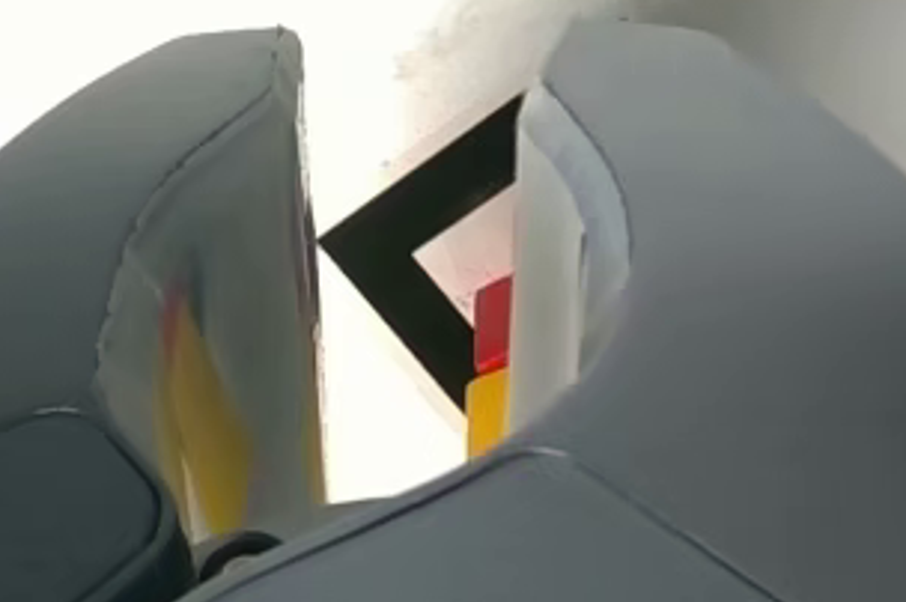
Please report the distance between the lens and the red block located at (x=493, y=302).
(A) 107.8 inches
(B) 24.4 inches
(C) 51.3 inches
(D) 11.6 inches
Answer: (D) 11.6 inches
